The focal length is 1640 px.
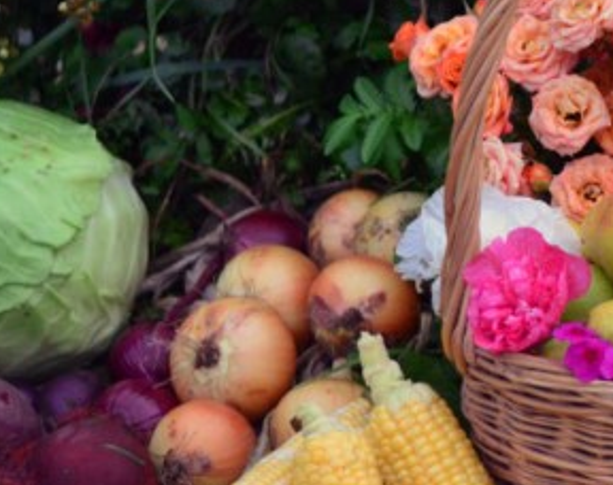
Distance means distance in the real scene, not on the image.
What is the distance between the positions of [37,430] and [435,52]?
3.56 feet

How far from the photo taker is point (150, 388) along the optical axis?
3417 millimetres

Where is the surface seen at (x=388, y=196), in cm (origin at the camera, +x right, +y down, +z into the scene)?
(18, -10, 353)

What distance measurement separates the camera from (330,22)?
394 cm

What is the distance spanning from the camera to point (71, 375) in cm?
358

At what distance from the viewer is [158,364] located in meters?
3.51

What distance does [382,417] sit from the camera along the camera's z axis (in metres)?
2.78

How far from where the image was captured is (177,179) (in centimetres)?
401

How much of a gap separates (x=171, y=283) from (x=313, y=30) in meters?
0.68

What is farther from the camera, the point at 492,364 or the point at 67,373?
the point at 67,373

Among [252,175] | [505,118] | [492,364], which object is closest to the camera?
[492,364]

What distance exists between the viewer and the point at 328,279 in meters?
3.35

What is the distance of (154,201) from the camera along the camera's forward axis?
13.2ft

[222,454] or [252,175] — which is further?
[252,175]

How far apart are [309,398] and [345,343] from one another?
0.77ft

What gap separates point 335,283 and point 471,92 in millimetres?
754

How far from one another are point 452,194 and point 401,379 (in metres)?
0.35

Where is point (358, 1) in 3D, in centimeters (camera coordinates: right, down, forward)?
(13, -58, 398)

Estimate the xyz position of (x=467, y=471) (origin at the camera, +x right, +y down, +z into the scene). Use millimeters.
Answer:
(275, 392, 2797)

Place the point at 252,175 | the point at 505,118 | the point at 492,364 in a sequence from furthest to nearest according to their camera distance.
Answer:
1. the point at 252,175
2. the point at 505,118
3. the point at 492,364

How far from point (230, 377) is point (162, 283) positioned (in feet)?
1.80

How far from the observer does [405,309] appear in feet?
10.9
